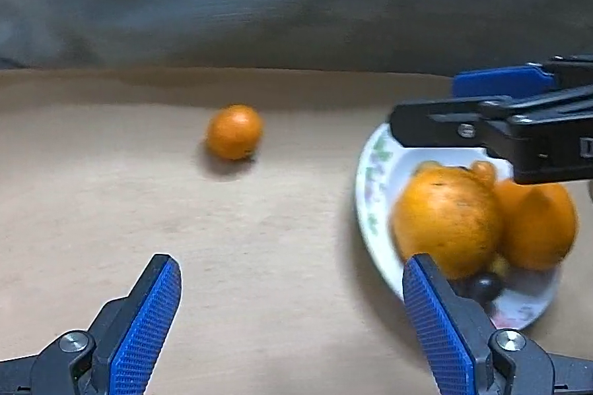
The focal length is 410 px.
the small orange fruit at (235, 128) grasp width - 0.035 meters.
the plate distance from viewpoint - 0.276 meters.
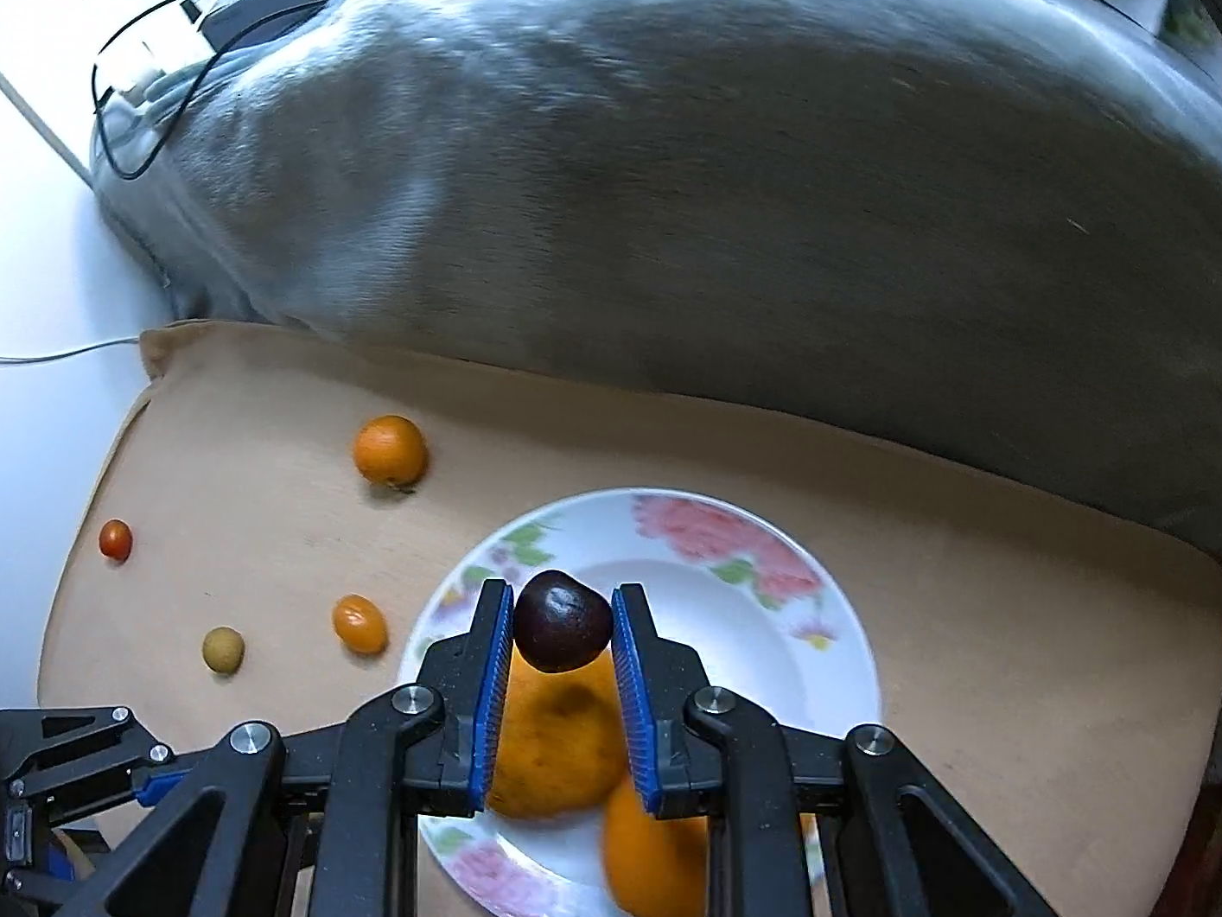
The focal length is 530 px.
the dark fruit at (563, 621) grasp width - 0.022 meters.
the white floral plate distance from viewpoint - 0.184 meters.
